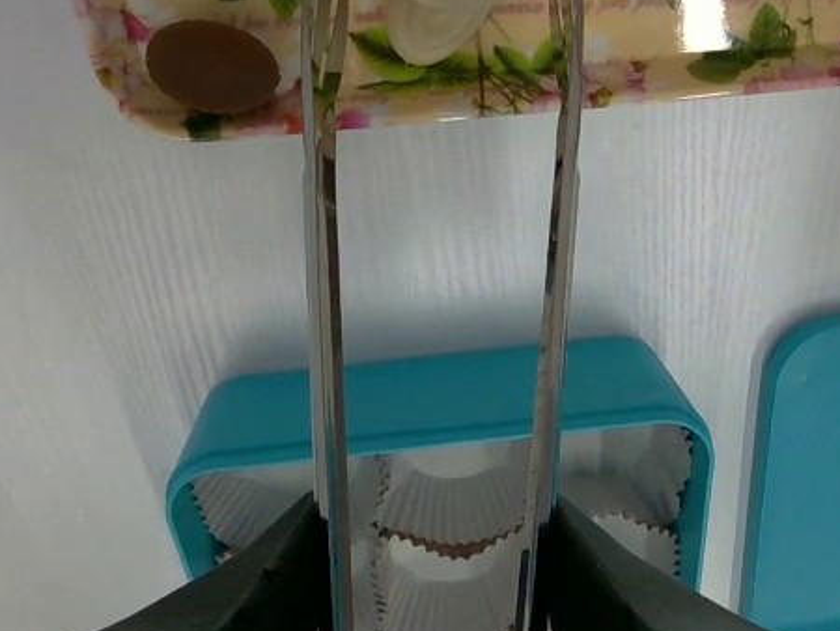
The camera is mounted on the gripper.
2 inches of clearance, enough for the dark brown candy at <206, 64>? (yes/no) yes
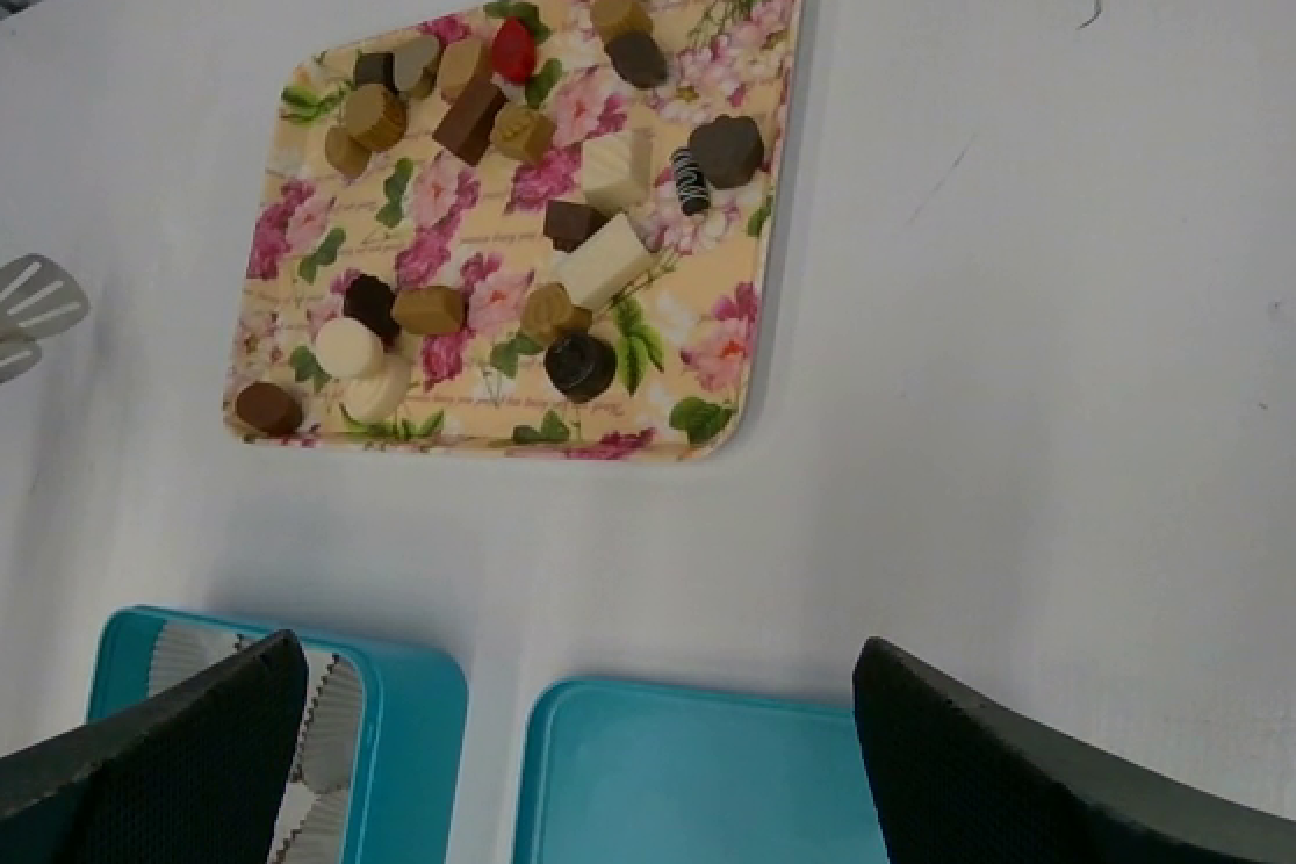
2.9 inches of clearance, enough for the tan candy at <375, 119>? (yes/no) yes
